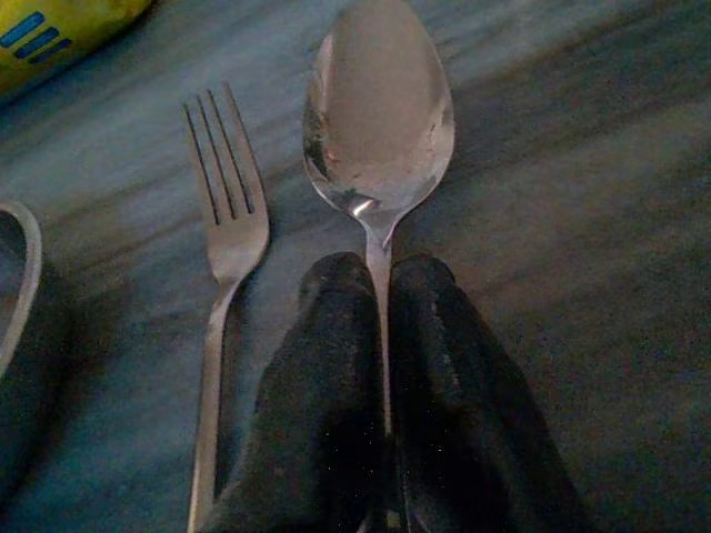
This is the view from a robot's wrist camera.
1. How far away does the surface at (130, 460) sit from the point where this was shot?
It's about 10.3 centimeters away.
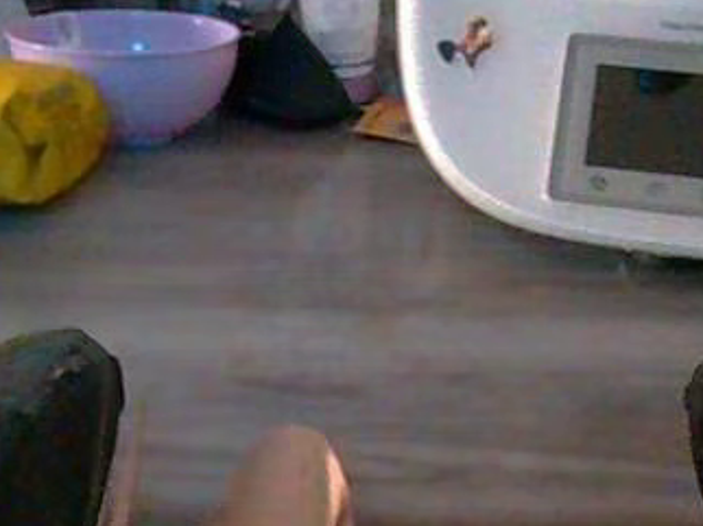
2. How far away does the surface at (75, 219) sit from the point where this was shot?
It's about 42.5 centimeters away.
